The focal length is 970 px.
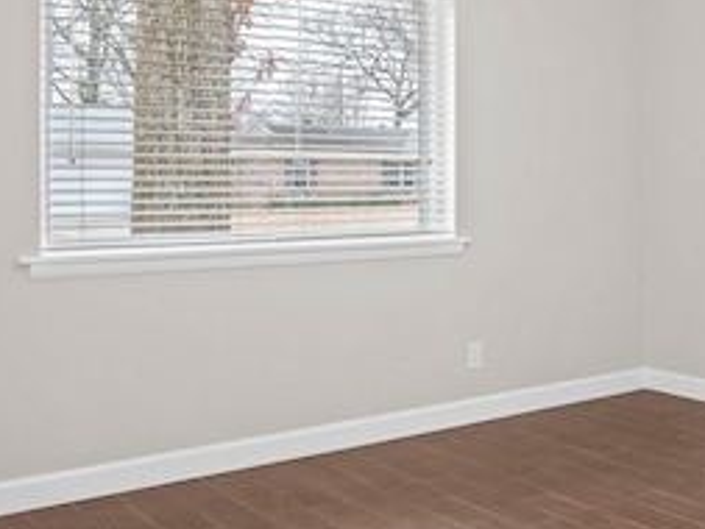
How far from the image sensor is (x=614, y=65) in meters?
5.35

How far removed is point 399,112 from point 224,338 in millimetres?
1368

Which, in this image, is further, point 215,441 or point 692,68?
point 692,68

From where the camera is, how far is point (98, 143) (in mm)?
4001

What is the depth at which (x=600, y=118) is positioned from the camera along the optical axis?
17.4 feet

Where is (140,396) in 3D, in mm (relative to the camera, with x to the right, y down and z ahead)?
(-811, 517, 4082)

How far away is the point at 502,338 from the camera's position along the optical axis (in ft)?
16.5

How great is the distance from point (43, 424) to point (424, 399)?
5.67ft

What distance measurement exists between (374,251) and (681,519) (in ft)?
6.16

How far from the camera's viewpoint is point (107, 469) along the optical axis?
4.01 metres

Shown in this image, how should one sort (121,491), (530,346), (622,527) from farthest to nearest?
(530,346) → (121,491) → (622,527)

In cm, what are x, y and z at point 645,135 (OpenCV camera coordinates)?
(171, -76, 547)

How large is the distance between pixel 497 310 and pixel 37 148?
2.32 metres

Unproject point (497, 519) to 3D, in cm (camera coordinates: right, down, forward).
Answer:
(53, 92, 351)

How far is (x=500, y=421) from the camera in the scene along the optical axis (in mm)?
4919

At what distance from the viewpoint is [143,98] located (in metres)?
4.07

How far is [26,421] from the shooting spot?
12.7 feet

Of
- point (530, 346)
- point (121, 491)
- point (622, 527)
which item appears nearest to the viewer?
point (622, 527)

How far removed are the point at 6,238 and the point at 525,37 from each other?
2674mm

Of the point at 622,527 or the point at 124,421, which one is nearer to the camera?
the point at 622,527

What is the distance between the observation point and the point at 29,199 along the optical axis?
385cm

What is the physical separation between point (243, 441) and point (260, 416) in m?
0.12
